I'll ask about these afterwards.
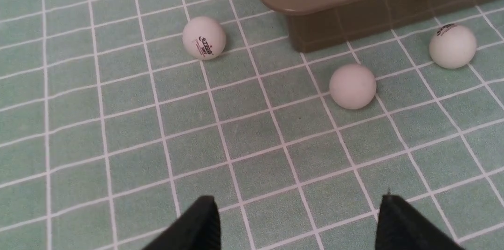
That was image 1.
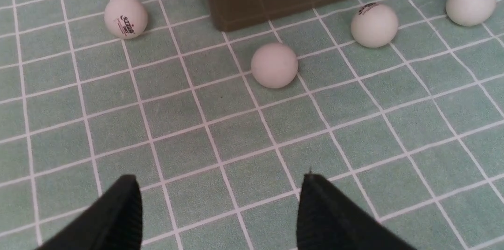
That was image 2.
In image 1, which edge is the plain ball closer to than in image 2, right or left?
right
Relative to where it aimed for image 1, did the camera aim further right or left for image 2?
right
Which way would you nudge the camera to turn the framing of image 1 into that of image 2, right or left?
right
